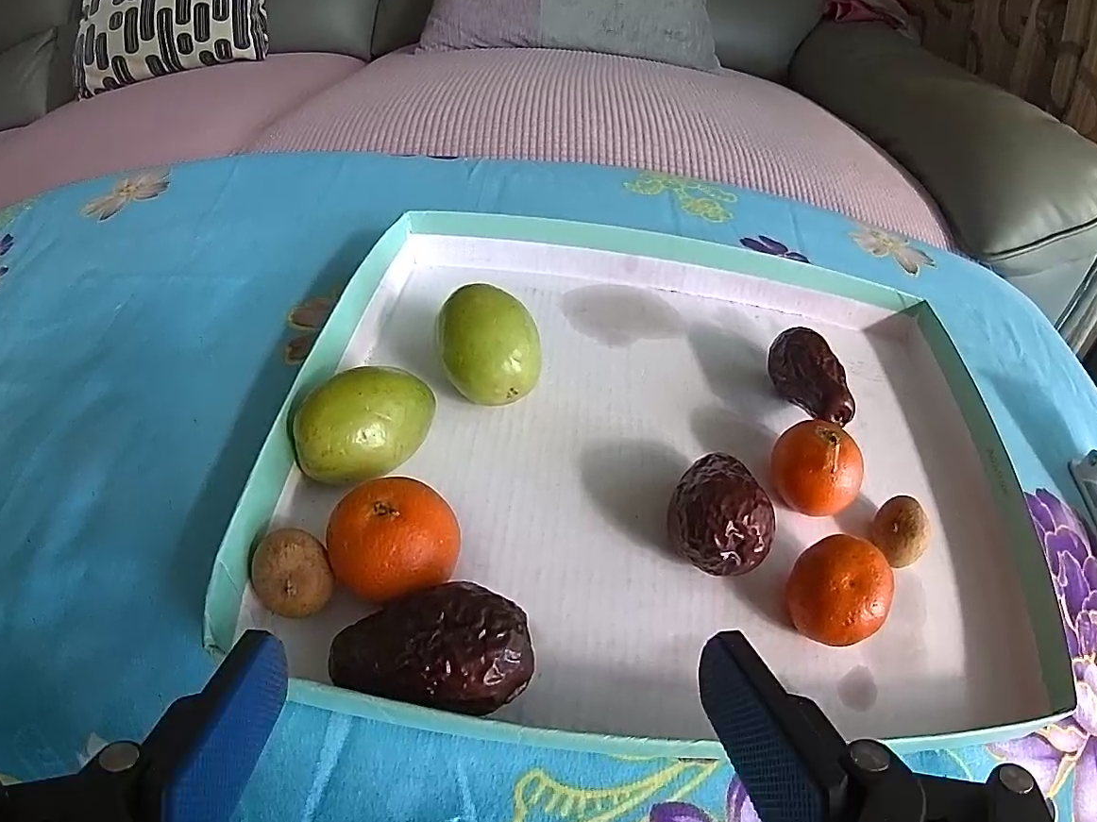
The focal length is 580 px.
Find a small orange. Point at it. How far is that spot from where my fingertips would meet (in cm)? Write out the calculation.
Where the fingertips would meet: pixel (494, 641), depth ≈ 12.9 cm
Small orange: pixel (395, 537), depth ≈ 15.5 cm
Ahead = object depth - fingertip depth = 15.5 - 12.9 = 2.6 cm
Right of the fingertips ≈ -2.7 cm
Down from the fingertips ≈ -2.1 cm
Straight-line distance = √(ahead² + right² + down²) = √(2.6² + (-2.7)² + (-2.1)²) = 4.3 cm
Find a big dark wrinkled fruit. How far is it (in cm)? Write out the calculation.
Location: (452, 647)
Edges: (422, 704), (448, 582)
Apparent size = √((448 - 422)² + (704 - 582)²) = 125 px
Real size ≈ 3.2 cm
Distance = focal length × real size / apparent size = 580 × 3.2 / 125 = 14.8 cm
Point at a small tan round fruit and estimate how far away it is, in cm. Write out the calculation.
Location: (290, 575)
Edges: (277, 531), (303, 617)
Apparent size = √((303 - 277)² + (617 - 531)²) = 90 px
Real size ≈ 2.6 cm
Distance = focal length × real size / apparent size = 580 × 2.6 / 90 = 16.8 cm
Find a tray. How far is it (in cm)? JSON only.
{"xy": [657, 327], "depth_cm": 25.7}
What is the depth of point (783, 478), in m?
0.188
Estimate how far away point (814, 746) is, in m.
0.070
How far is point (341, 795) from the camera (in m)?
0.141
